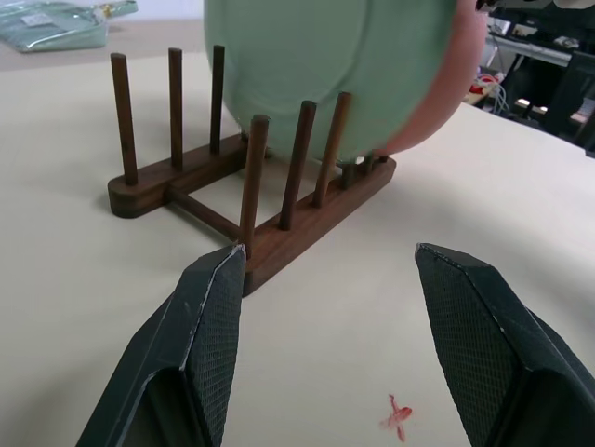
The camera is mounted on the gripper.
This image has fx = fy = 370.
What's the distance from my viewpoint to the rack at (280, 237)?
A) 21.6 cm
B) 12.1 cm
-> A
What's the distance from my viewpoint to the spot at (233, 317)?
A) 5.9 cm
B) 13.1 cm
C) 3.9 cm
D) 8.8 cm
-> D
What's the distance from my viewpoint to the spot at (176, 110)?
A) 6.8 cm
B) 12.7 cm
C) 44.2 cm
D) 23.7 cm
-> D
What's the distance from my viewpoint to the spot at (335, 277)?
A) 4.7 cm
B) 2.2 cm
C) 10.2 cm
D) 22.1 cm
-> D
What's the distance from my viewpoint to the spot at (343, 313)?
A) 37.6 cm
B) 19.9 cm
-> B
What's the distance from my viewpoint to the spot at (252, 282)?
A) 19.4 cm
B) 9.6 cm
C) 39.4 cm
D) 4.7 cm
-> A
